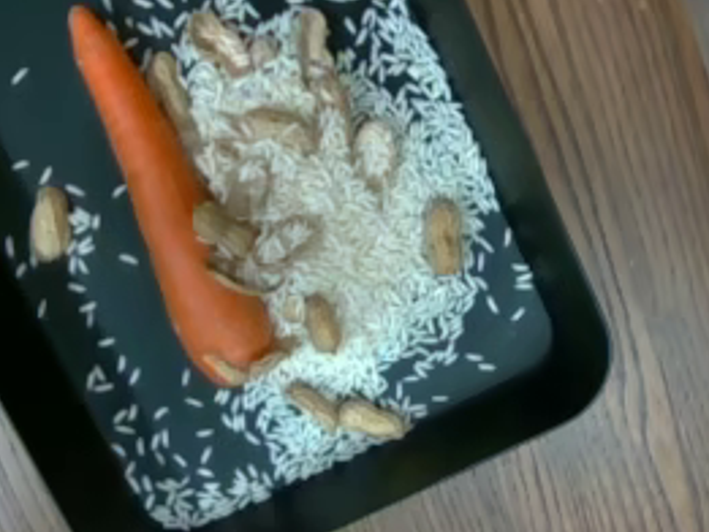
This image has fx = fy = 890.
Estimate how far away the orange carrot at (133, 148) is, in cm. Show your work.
Actual size ~ 13.4 cm
Opposite edges: (68, 17), (245, 369)
Apparent size = sqrt((245 - 68)**2 + (369 - 17)**2) = 394 px
Depth = focal length * actual size / apparent size = 890 * 13.4 / 394 = 30.3 cm
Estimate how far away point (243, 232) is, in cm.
30.6
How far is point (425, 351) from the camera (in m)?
0.325
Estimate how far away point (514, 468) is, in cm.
33.6
